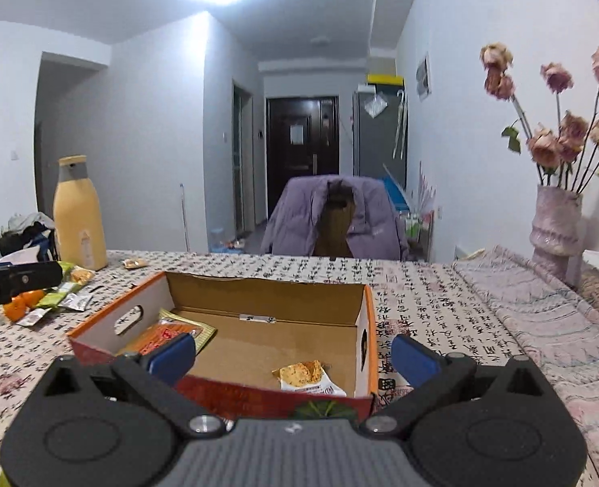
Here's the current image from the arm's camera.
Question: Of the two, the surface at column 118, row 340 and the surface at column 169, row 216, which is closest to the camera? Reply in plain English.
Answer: The surface at column 118, row 340 is closer.

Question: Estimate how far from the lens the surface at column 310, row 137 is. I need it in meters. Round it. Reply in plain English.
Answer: It's roughly 4.7 m from the lens.

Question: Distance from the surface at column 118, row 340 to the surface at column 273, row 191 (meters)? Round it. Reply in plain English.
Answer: The distance is about 4.7 m.

